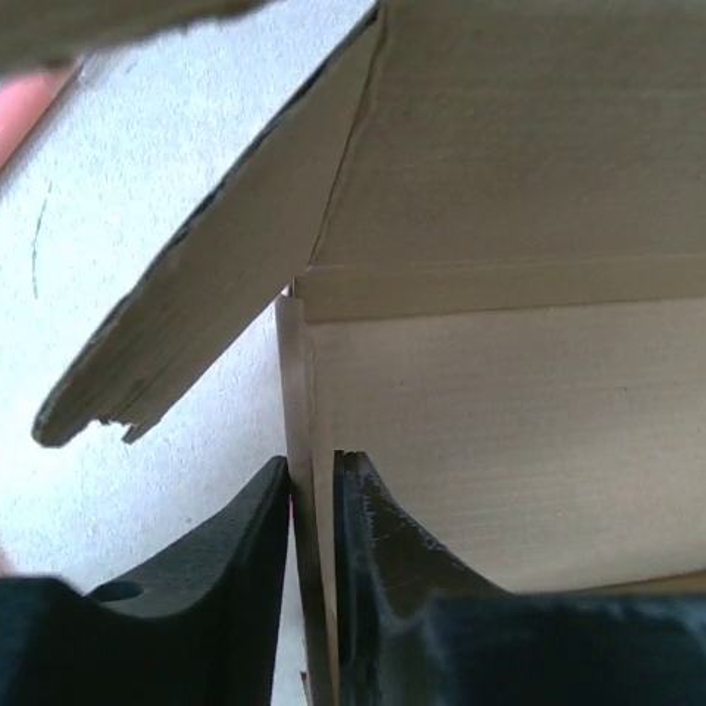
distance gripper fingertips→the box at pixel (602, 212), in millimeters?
81 millimeters

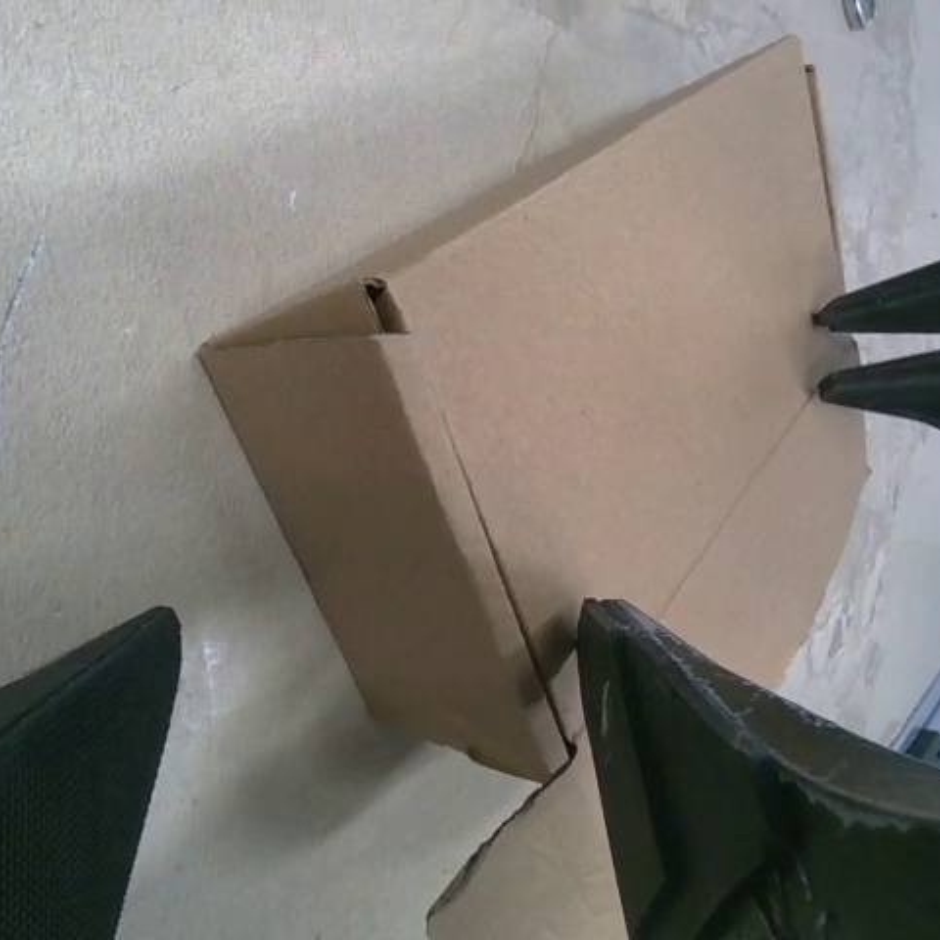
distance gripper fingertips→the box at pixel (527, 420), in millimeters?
42 millimeters

